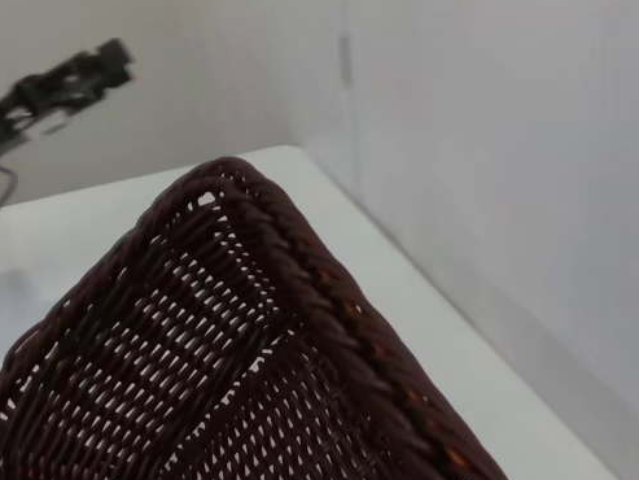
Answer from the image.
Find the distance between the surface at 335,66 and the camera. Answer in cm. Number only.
66.8

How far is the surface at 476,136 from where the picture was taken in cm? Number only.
47.1

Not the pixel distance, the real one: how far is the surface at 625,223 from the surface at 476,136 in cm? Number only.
13.4

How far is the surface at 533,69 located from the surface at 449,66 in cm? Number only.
9.0

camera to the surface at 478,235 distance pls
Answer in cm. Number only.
50.7

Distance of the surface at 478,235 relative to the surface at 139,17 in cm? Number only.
73.0

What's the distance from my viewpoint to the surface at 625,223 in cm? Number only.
35.7

